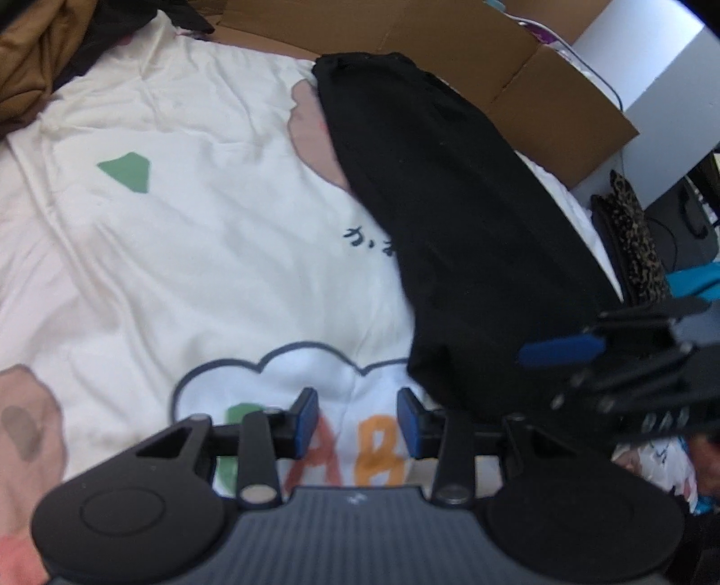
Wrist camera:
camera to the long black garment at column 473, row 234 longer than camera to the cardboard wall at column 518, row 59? No
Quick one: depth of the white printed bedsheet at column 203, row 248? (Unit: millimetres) Its depth is about 180 mm.
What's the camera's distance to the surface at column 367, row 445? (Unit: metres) Approximately 0.165 m.
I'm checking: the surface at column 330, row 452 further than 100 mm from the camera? Yes
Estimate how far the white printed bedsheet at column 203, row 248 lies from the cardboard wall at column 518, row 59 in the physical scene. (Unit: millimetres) roughly 524 mm
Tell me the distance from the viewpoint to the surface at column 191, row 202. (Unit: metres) The camera is 0.190 m from the surface at column 191, row 202.
